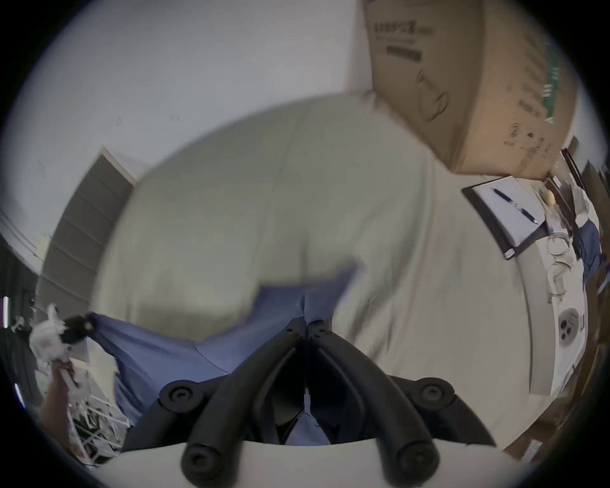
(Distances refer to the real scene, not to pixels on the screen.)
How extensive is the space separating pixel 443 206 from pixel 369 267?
185 mm

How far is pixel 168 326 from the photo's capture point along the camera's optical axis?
0.274 metres

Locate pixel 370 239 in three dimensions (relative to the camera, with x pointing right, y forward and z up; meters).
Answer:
(0.099, 0.263, 0.007)

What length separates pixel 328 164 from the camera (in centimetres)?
36.1

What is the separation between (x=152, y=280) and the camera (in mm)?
342

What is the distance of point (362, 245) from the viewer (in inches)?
10.28

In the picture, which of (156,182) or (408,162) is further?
(156,182)

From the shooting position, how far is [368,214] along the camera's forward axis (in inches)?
11.16

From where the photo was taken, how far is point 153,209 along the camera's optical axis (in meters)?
0.507

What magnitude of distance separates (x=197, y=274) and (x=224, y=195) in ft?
0.648

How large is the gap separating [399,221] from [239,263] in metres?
0.277

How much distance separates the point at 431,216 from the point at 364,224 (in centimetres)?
12.1

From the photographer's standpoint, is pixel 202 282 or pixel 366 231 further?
pixel 202 282

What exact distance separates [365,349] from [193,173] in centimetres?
67.5

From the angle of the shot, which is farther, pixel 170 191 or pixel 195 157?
pixel 195 157

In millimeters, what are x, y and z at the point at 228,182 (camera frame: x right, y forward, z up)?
(-195, 421, 158)

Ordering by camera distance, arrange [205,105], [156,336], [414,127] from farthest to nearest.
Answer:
[205,105], [414,127], [156,336]

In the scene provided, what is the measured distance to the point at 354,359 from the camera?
0.207 feet

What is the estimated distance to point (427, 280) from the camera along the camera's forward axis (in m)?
0.214

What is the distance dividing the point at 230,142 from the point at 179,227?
0.364 meters

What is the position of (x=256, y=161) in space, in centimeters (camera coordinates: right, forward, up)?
(-12.5, 43.2, 21.6)

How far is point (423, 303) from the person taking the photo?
20.2 cm

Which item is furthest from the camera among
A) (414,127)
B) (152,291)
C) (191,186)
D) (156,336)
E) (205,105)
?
(205,105)
